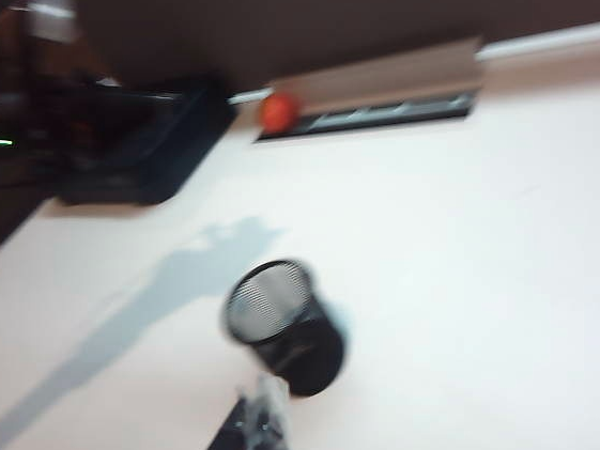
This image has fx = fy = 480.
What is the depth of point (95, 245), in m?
0.842
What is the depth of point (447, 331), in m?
0.446
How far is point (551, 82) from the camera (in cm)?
62.0
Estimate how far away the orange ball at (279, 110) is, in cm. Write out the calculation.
True span ≈ 6.7 cm
Edge pixels: (279, 93), (279, 132)
Span in pixels = 132 - 93 = 39 px
Distance from the camera = focal length · true span / span in pixels = 480 · 6.7 / 39 = 82.5 cm
